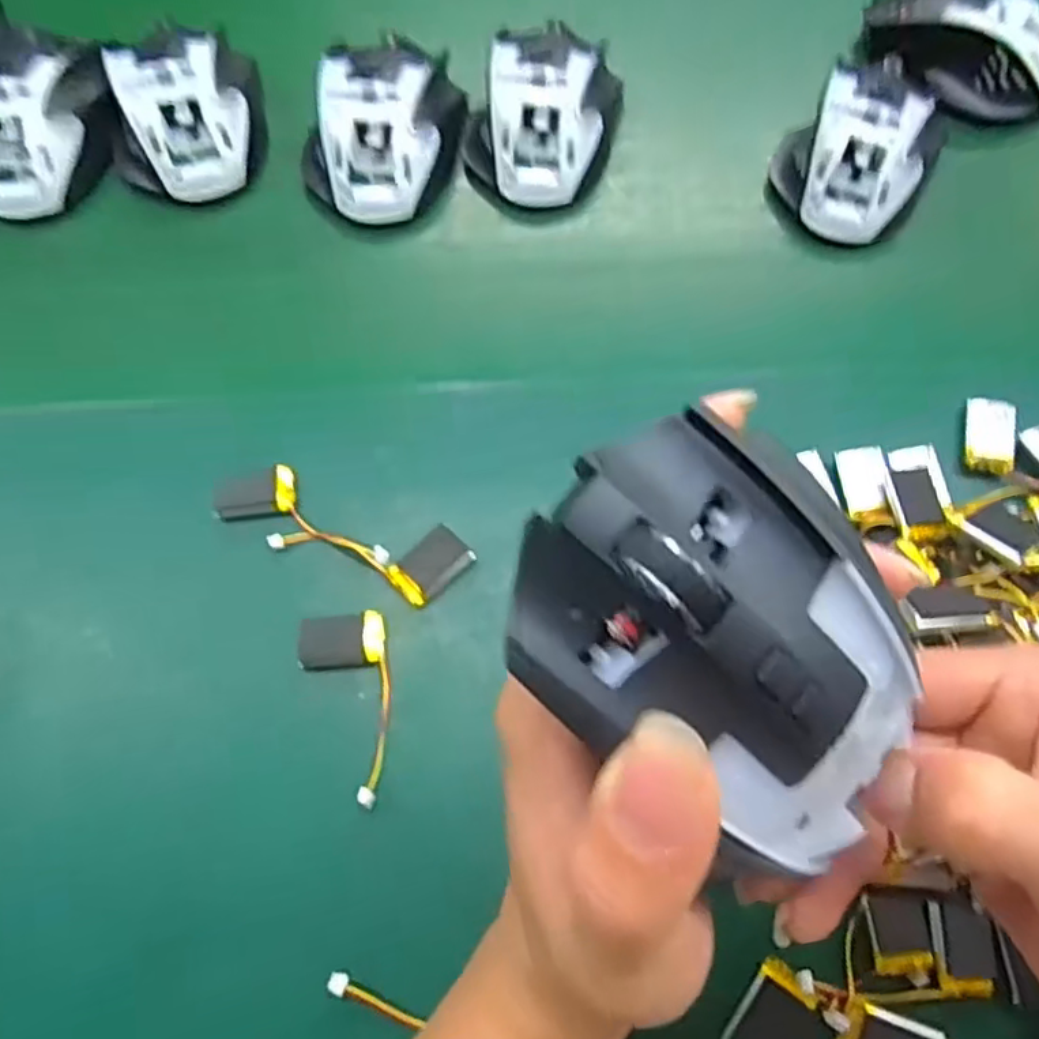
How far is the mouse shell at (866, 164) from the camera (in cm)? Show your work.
Endpoints: (911, 80), (805, 233)
True size ≈ 9.5 cm
Size in pixels = √((911 - 805)² + (233 - 80)²) = 186 px
Focal length ≈ 790 px
Depth = focal length × true size / size in pixels = 790 × 9.5 / 186 = 40.3 cm
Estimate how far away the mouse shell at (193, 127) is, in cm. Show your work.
Endpoints: (185, 27), (185, 206)
True size ≈ 9.1 cm
Size in pixels = 206 - 27 = 179 px
Depth = focal length × true size / size in pixels = 790 × 9.1 / 179 = 40.2 cm
